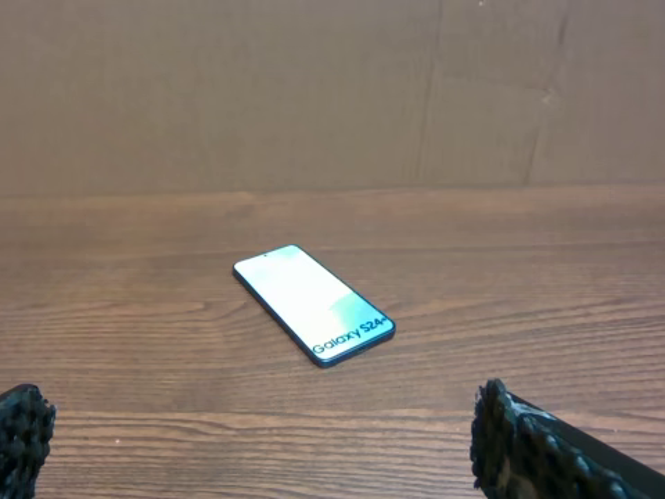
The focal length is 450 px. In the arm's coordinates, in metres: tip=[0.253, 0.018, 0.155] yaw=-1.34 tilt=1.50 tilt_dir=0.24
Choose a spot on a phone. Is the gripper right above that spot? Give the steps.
Phone: at (331, 320)
Where the gripper would land: below the picture
Error right in the picture ≈ 0.047 m
Error up in the picture ≈ 0.222 m
Picture right, in the arm's axes = (cos(yaw), sin(yaw)) = (cos(-1.34), sin(-1.34)) = (0.229, -0.973)
Picture up, in the arm's axes = (-sin(yaw), cos(yaw)) = (0.973, 0.229)
Move = error right × picture right + error up × picture up = 0.047 × (0.229, -0.973) + 0.222 × (0.973, 0.229) = (0.227, 0.005) m
Goal = tip + move = (0.253, 0.018) + (0.227, 0.005) = (0.480, 0.023) m
Length of the move = √(0.227² + 0.005²) = 0.227 m
Lined up (within 0.02 m)? 0.227 ≥ 0.02, so no
